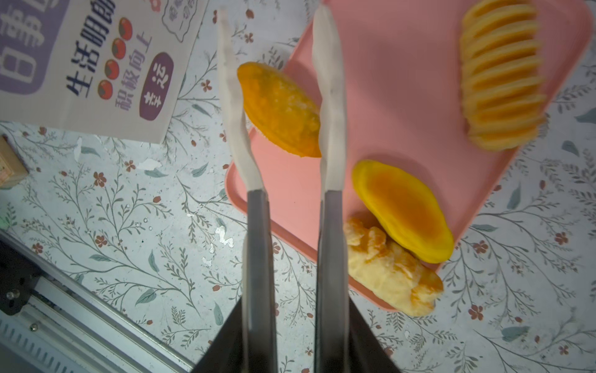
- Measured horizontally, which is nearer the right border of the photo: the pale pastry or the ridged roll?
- The ridged roll
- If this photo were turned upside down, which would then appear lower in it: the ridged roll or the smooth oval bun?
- The ridged roll
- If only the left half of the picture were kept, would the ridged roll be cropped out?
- Yes
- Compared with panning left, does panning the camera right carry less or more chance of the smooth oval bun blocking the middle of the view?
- More
